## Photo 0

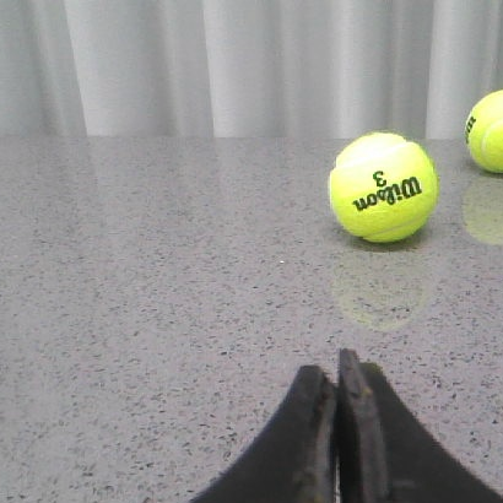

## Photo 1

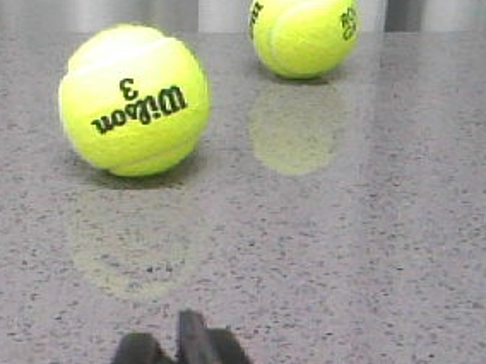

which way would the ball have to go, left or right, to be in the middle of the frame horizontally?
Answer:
right
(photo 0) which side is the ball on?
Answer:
right
